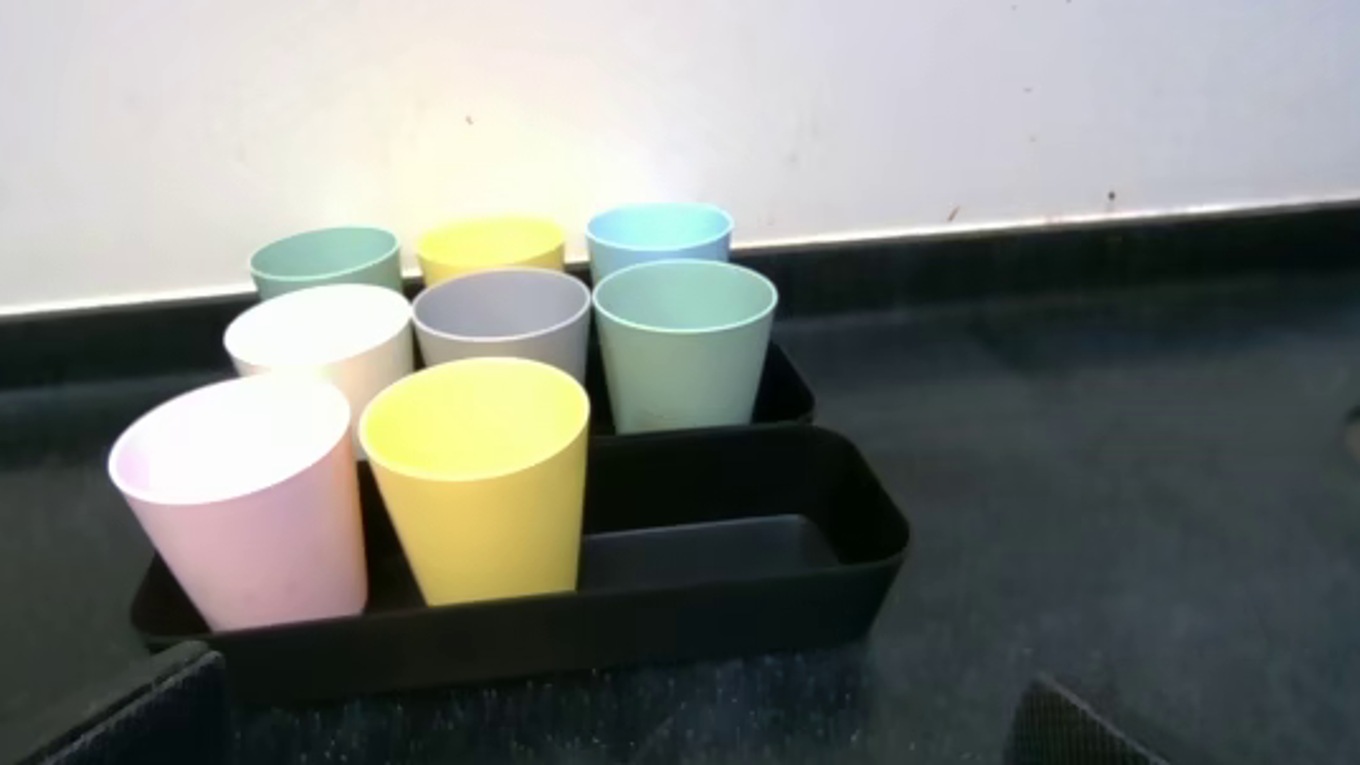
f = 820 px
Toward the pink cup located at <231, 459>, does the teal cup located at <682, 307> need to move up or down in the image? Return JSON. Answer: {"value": "down"}
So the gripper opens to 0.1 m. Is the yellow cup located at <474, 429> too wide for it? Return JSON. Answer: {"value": false}
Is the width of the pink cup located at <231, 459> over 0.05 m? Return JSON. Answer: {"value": true}
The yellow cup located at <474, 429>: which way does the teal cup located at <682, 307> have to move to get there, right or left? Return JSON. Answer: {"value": "left"}
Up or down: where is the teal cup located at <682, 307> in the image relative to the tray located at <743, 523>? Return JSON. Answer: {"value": "up"}
